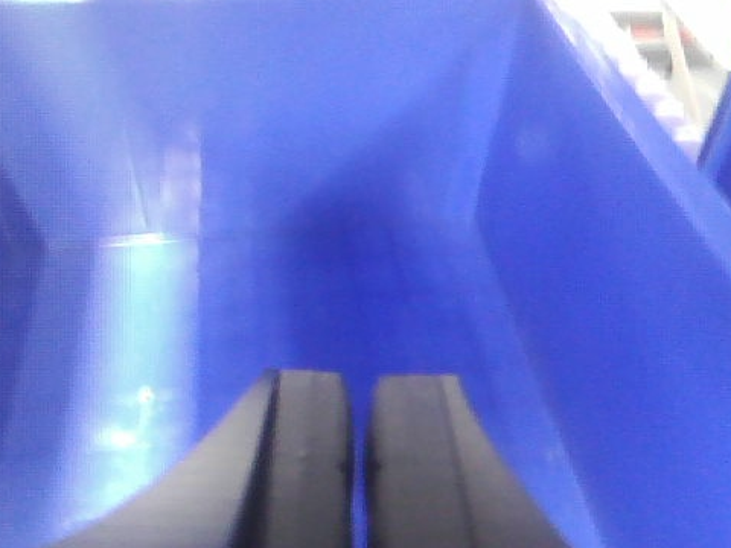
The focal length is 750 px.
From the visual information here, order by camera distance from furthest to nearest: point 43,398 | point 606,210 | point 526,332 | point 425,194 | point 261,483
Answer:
point 425,194, point 526,332, point 43,398, point 606,210, point 261,483

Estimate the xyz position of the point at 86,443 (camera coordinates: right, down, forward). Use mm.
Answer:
(-140, 85, 378)

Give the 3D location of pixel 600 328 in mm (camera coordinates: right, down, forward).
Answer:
(107, 25, 350)

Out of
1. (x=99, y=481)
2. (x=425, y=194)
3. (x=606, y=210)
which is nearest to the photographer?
(x=606, y=210)

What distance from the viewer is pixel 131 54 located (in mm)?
396

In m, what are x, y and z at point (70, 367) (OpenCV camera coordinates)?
(-0.161, 0.051, 0.409)

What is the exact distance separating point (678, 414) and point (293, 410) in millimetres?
229

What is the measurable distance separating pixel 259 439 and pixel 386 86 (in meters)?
0.36

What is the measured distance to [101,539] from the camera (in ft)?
0.24

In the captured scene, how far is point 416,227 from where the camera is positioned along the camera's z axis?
504 mm

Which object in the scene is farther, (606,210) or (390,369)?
(390,369)

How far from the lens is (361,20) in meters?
0.41

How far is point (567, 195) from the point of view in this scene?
1.228 feet

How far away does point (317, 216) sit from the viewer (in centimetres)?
49.0

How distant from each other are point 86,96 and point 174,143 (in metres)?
0.06

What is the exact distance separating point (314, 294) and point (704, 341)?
9.36 inches

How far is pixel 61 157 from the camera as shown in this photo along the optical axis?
0.43 meters

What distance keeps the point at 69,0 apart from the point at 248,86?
0.332 ft

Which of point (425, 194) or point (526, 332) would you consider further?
point (425, 194)

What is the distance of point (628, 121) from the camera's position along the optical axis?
1.062 ft

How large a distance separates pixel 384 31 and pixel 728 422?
261 mm

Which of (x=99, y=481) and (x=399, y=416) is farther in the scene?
(x=99, y=481)

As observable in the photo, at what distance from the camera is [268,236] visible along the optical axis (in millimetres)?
490
